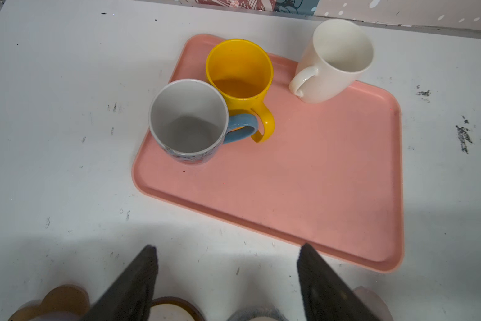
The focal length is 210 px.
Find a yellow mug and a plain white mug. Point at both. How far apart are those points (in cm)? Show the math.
Yellow mug: at (238, 66), depth ≈ 29.5 cm
Plain white mug: at (338, 55), depth ≈ 31.5 cm
Difference across the image ≈ 15.2 cm
Depth difference = 31.5 - 29.5 = 2.0 cm
Distance = sqrt(difference across the image^2 + depth difference^2) = sqrt(15.2^2 + 2.0^2) = 15.3 cm
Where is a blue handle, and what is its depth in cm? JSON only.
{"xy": [242, 121], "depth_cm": 23.7}
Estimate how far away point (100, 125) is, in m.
0.316
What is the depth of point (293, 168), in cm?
31.5
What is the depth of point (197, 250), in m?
0.272
